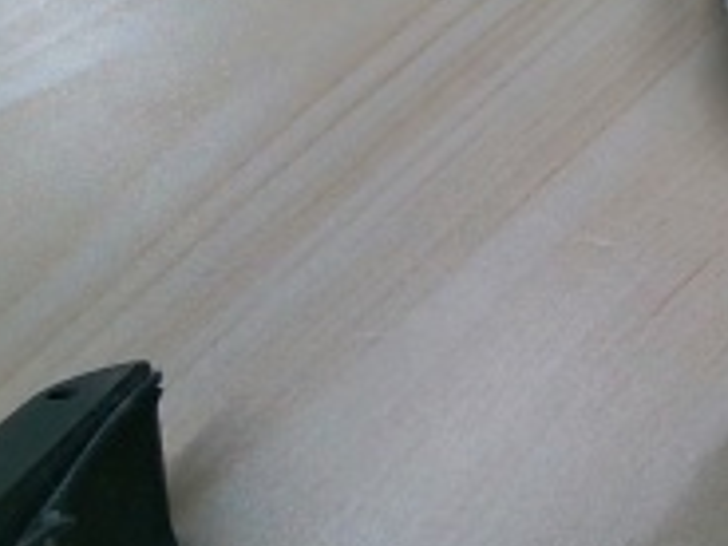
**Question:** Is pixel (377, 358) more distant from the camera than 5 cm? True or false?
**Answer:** true

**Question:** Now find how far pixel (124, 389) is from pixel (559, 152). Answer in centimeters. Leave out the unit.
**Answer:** 7.7

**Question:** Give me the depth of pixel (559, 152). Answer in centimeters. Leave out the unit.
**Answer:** 13.2

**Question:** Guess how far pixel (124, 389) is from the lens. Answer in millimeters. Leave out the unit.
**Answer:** 85

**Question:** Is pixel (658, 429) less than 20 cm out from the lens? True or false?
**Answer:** true

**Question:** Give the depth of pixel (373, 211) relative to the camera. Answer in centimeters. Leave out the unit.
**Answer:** 12.8

